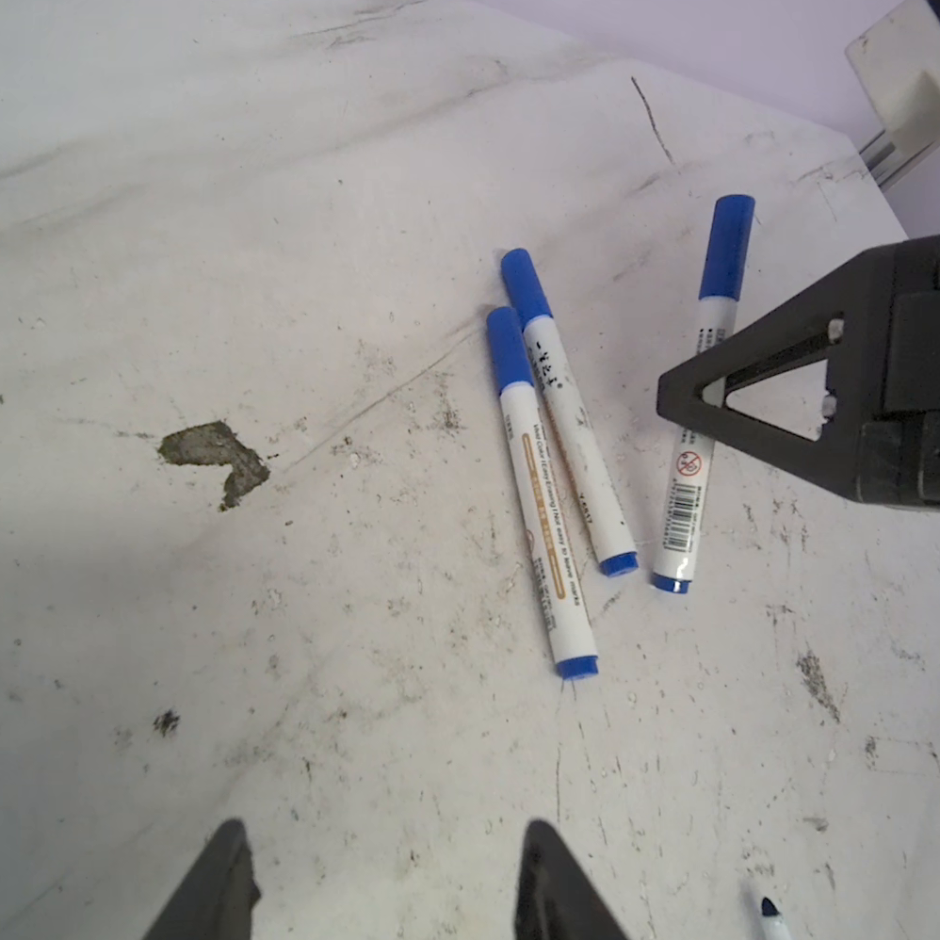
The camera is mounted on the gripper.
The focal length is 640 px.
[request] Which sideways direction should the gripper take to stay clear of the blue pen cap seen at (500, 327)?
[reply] Left
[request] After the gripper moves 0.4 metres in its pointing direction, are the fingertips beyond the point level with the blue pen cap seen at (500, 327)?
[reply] Yep
